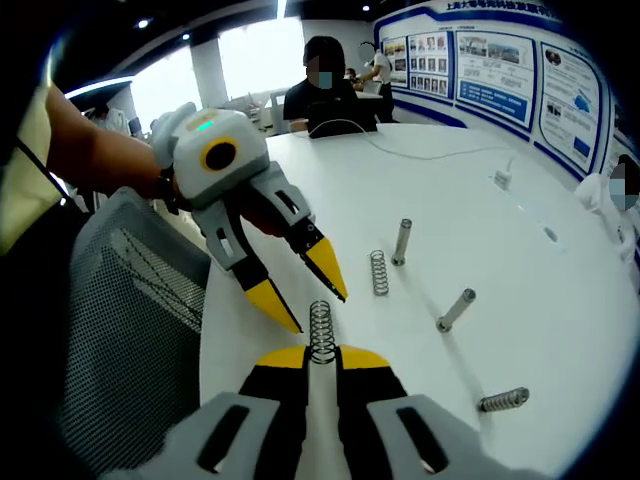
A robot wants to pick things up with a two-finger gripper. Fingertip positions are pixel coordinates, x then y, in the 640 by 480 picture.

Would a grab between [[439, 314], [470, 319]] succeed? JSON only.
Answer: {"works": true}

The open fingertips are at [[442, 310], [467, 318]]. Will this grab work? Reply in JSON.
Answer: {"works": true}

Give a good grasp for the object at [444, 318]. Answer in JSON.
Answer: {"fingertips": [[435, 307], [474, 317]]}

